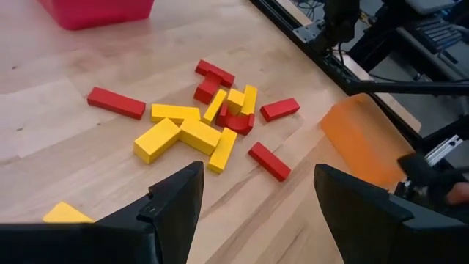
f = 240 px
* **lateral correction for the yellow block seen at (x=154, y=142):** left 122 mm
* **the red block seen at (x=105, y=99) depth estimate:** 339 mm
* **the red block seen at (x=105, y=99) left-right relation to gripper:** left
* **fingers to the yellow block seen at (x=154, y=142) forward along the gripper's axis:** 200 mm
